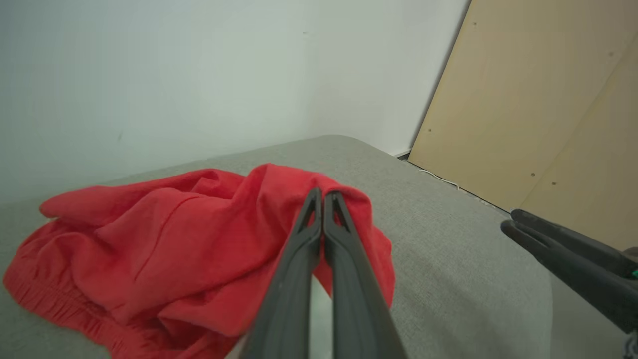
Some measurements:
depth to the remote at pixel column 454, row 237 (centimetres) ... can't see any remote
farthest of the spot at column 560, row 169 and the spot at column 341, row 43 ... spot at column 560, row 169
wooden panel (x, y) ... column 538, row 109
